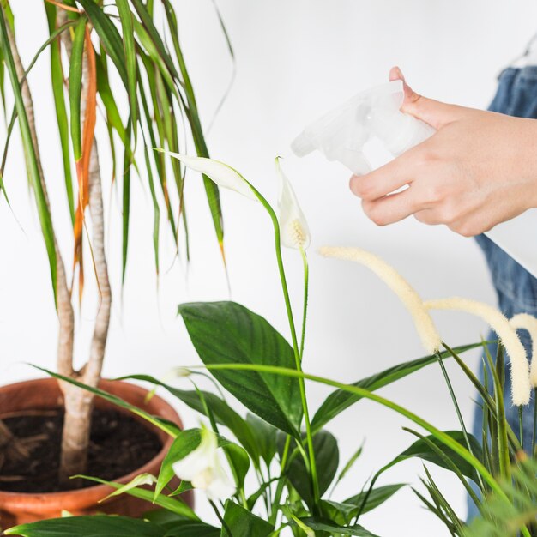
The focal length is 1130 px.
Input: checking depth order, the spray bottle nozzle or the bottlebrush flower spike at (397, 288) nearer the camera?
Options: the bottlebrush flower spike | the spray bottle nozzle
Output: the bottlebrush flower spike
Input: Let me check the distance from the bottlebrush flower spike at (397, 288) to the spray bottle nozzle at (363, 127).
Options: 6.4 inches | 26.1 inches | 13.0 inches
Output: 6.4 inches
Input: Could you estimate how far the dracaena trunk at (63, 305) is from the camera?
Options: 67.0 inches | 118.4 inches | 37.9 inches
Output: 37.9 inches
Input: Please verify whether the lens is less than 40 inches from the green leaf at (373, 384).
Options: Yes | No
Output: Yes
